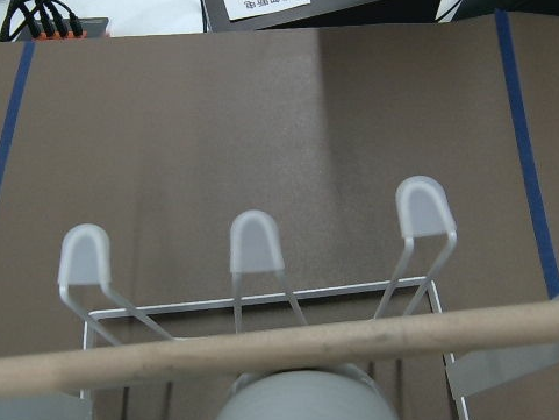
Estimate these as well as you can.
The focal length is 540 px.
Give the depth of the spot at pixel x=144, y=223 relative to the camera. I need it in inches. 15.2
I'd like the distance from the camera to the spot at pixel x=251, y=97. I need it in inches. 17.0
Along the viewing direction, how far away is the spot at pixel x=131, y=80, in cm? 44.1
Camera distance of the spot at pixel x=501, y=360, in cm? 25.2
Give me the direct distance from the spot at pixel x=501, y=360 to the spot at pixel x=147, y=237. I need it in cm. 24.1
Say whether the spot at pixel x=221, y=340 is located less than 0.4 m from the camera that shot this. yes
